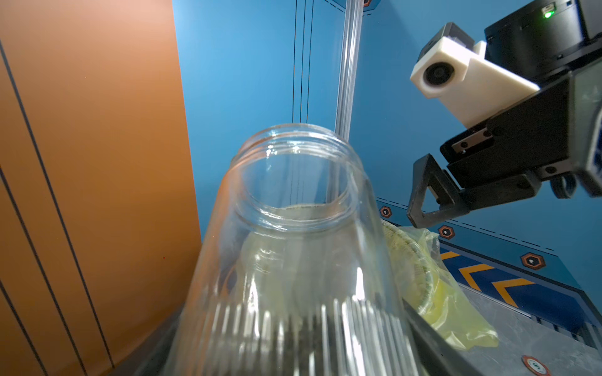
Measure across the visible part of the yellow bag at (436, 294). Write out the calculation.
True size: about 17.9 cm
Opposite edges: (394, 225), (468, 348)
Size in pixels = sqrt((468 - 394)^2 + (348 - 225)^2) = 144 px
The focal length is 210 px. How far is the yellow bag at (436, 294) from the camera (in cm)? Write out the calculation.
Distance = focal length * true size / size in pixels = 210 * 17.9 / 144 = 26.1 cm
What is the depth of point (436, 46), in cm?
16.1
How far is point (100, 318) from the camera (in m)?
0.383
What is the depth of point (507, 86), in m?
0.153
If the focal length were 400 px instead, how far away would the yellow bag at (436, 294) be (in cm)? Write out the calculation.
Distance = focal length * true size / size in pixels = 400 * 17.9 / 144 = 49.7 cm
